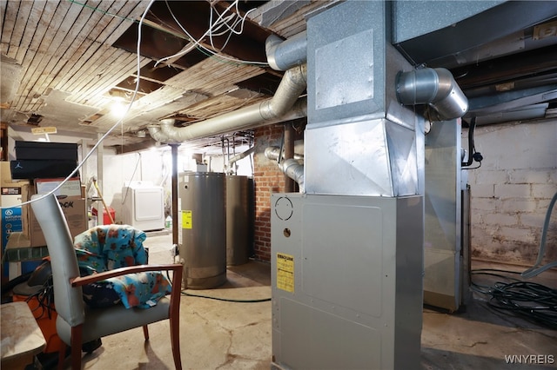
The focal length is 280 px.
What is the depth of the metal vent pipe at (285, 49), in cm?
170.8
